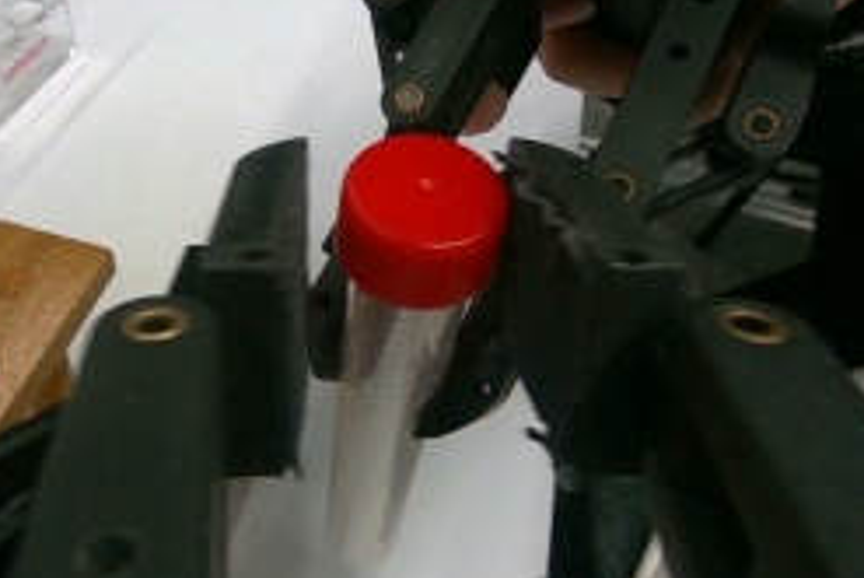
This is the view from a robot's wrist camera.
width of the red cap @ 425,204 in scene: 2.1 centimeters.
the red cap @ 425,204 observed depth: 9.5 centimeters.
